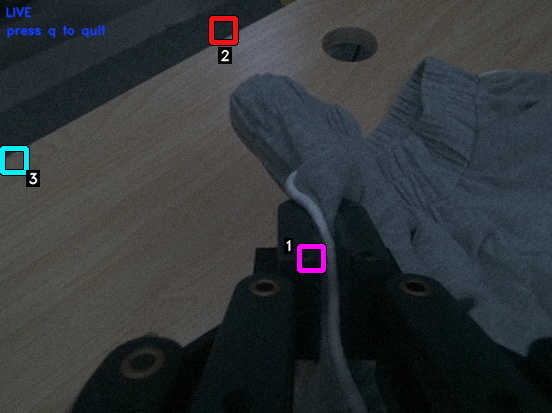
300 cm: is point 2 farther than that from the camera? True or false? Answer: False.
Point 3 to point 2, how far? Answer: Somewhere around 118.7 cm.
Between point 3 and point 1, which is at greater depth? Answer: I think point 3.
